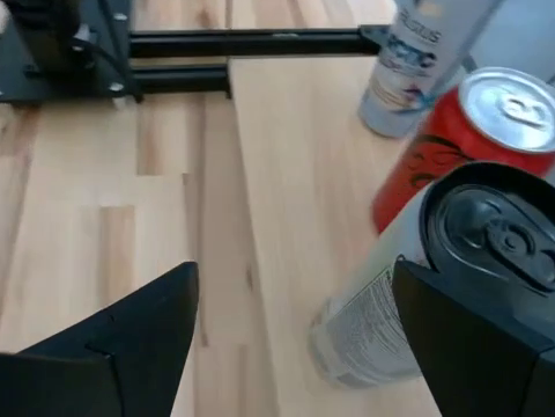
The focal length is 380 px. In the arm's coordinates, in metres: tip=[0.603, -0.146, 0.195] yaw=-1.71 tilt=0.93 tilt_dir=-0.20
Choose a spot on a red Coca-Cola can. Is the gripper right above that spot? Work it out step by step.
Red Coca-Cola can: pixel (501, 121)
Where the gripper would land: (258, 377)
Error right in the picture: about 0.103 m
Error up in the picture: about 0.087 m
Picture right, in the arm's axes = (cos(yaw), sin(yaw)) = (cos(-1.71), sin(-1.71)) = (-0.139, -0.990)
Picture up, in the arm's axes = (-sin(yaw), cos(yaw)) = (0.990, -0.139)
Move = error right * picture right + error up * picture up = 0.103 * (-0.139, -0.990) + 0.087 * (0.990, -0.139) = (0.072, -0.114) m
New position = tip + move = (0.603, -0.146) + (0.072, -0.114) = (0.675, -0.260) m
Length of the move = sqrt(0.072^2 + (-0.114)^2) = 0.135 m
Lined up (within 0.02 m)? 0.135 >= 0.02, so no
